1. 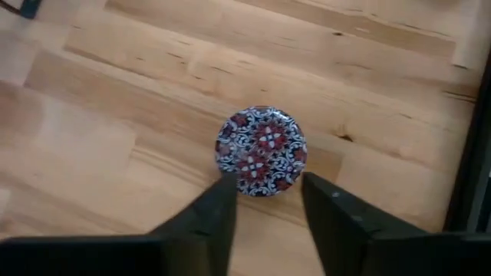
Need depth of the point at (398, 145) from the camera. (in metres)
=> approximately 0.200 m
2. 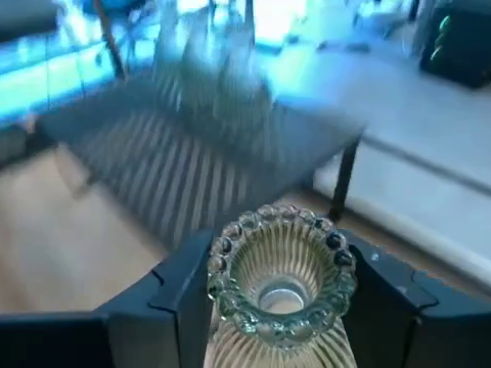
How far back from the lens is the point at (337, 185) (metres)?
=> approximately 0.385 m
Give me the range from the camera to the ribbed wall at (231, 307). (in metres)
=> approximately 0.085 m
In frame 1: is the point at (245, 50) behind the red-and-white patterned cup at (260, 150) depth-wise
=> yes
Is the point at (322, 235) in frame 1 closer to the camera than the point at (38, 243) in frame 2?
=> yes
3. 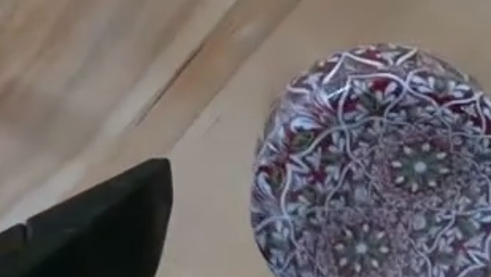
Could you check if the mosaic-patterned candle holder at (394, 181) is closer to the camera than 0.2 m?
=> yes
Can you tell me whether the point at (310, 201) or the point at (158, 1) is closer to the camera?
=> the point at (310, 201)
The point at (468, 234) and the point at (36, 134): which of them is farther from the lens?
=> the point at (36, 134)
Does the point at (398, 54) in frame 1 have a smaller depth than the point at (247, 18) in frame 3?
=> no
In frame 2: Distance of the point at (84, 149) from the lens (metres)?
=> approximately 0.317 m
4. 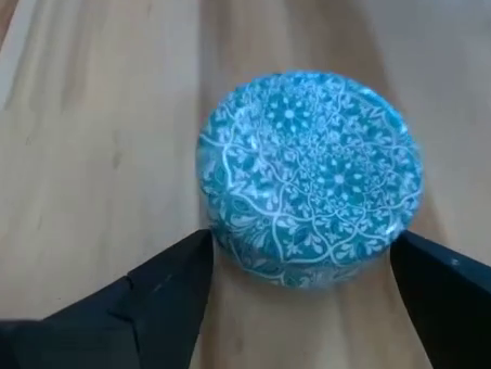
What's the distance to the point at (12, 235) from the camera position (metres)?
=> approximately 0.124 m
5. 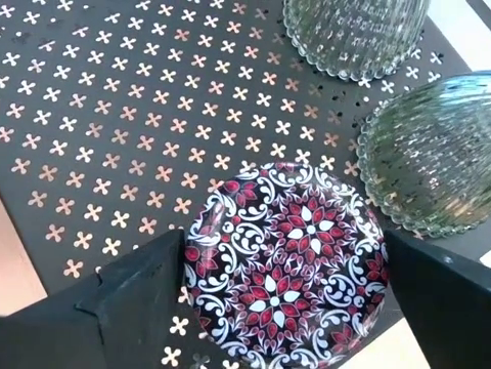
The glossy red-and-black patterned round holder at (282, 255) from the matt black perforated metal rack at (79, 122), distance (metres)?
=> approximately 0.102 m
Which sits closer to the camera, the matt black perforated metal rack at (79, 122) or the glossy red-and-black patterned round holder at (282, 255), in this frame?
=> the glossy red-and-black patterned round holder
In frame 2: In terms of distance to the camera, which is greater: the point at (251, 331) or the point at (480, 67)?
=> the point at (480, 67)
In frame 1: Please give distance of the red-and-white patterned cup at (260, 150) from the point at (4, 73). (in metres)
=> approximately 0.253 m
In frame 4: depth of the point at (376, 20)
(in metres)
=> approximately 0.175 m
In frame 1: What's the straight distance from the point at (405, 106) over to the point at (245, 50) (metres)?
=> approximately 0.141 m
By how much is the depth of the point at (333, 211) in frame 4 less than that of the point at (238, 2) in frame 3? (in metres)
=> 0.056 m
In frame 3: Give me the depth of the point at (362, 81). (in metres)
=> approximately 0.108 m
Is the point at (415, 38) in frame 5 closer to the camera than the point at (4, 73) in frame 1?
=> yes
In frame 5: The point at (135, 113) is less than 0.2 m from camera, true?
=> yes
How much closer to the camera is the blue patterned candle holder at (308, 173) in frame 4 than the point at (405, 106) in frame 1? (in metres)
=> 0.115 m
